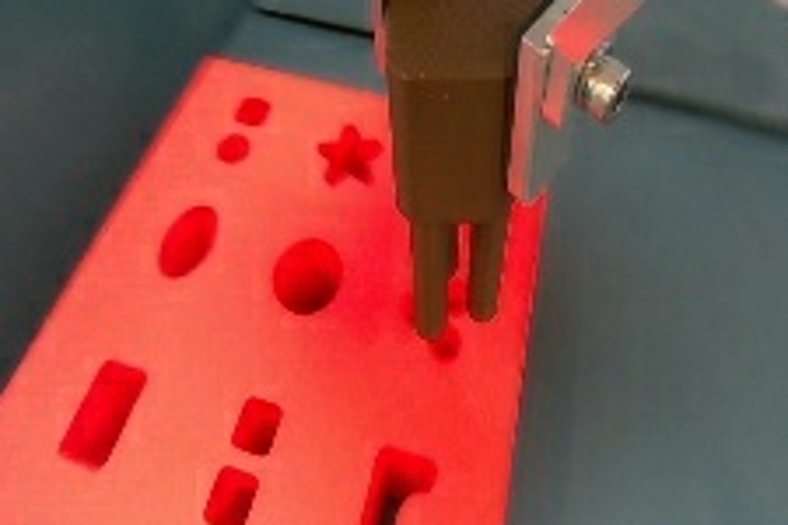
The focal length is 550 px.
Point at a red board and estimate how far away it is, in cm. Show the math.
Location: (215, 428)
Edge pixels: (41, 335), (517, 394)
Size in pixels = sqrt((517 - 41)**2 + (394 - 335)**2) = 480 px
Actual size ~ 22.8 cm
Depth = focal length * actual size / size in pixels = 550 * 22.8 / 480 = 26.1 cm
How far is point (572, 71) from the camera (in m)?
0.105
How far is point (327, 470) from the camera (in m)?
0.232
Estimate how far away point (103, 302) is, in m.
0.270
